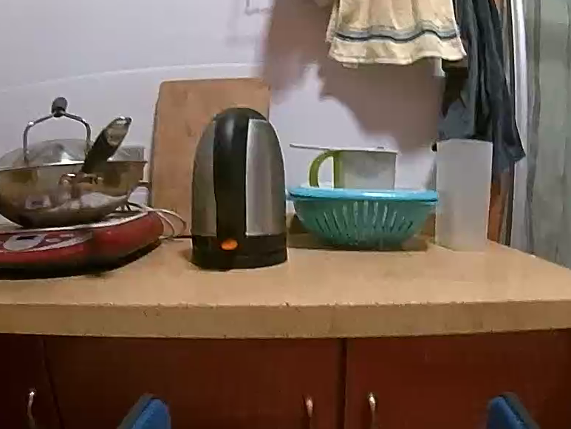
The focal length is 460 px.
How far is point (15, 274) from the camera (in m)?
0.567
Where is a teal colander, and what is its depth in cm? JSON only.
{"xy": [363, 213], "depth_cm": 77.5}
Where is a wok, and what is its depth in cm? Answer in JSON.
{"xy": [62, 179], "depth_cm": 59.1}
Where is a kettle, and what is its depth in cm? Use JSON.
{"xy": [240, 188], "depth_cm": 61.2}
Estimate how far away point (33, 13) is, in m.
0.844
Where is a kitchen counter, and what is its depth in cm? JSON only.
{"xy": [255, 290], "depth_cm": 53.3}
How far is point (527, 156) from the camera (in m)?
1.358
